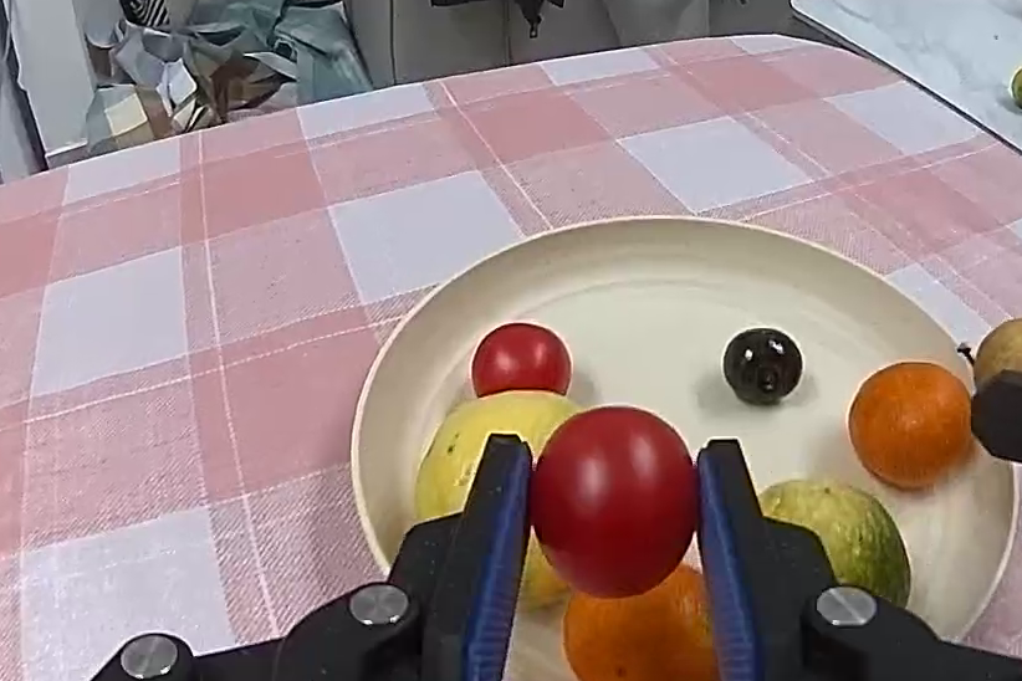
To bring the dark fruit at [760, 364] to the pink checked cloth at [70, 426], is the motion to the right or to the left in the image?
Left.
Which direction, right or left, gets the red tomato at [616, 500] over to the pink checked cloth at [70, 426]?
Left.
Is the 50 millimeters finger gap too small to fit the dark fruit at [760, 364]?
No.
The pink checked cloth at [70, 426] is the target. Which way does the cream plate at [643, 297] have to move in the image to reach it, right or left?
Left.
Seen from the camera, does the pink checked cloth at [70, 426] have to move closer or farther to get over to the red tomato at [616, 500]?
Closer.
